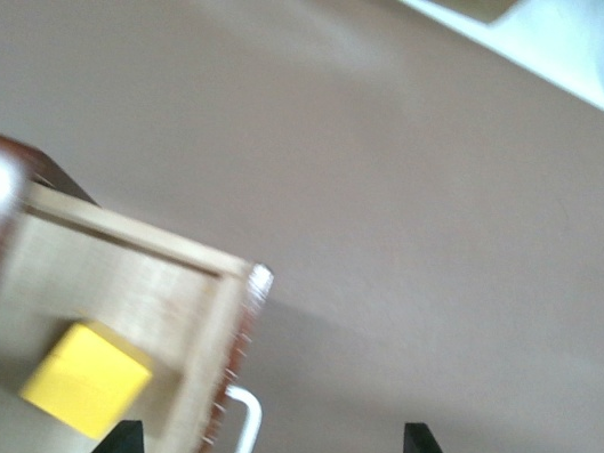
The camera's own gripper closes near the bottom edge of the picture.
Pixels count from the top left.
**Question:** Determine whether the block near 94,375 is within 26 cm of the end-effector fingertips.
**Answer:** yes

